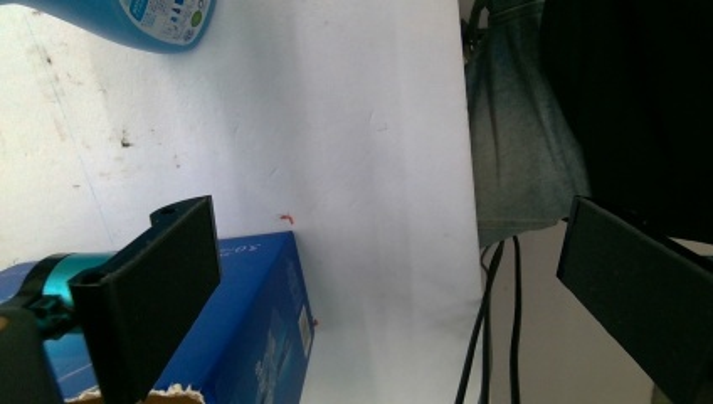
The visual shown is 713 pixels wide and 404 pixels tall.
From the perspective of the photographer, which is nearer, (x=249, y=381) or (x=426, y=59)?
(x=249, y=381)

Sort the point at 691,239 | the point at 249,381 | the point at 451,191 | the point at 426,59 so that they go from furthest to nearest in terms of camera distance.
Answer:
the point at 691,239
the point at 451,191
the point at 426,59
the point at 249,381

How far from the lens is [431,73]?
253 millimetres

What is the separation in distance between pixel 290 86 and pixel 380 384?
266mm

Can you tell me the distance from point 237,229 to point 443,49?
203 mm

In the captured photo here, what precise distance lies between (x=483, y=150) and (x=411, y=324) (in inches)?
7.85

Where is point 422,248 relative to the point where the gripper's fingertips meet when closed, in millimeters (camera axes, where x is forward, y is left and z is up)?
(176, -43, -29)

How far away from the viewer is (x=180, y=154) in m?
0.276

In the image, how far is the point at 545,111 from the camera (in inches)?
14.36

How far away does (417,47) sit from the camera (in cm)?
24.9

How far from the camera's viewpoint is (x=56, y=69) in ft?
0.863

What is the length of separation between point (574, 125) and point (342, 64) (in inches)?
9.36

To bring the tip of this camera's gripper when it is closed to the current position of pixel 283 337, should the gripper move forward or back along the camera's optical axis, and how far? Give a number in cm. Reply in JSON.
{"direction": "forward", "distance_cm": 11.6}

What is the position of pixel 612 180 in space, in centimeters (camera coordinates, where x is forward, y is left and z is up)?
(34.9, -24.7, 2.0)

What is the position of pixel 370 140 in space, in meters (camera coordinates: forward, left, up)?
(0.268, -0.010, 0.045)

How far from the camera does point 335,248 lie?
29.2 cm

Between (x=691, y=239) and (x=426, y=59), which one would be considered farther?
(x=691, y=239)

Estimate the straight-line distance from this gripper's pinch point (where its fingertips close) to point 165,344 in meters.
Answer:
0.066

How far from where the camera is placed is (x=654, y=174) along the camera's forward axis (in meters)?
0.317

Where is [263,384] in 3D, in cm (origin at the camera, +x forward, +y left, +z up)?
(19.0, 4.9, -9.5)

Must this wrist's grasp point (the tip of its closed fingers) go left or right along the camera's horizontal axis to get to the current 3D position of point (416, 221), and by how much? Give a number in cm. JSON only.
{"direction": "right", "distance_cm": 3.6}

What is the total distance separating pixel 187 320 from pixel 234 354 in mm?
91

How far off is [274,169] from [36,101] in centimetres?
18.4

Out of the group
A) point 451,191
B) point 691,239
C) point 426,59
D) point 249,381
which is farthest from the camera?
point 691,239

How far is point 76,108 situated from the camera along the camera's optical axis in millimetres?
270

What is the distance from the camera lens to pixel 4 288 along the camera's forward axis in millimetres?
256

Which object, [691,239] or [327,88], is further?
[691,239]
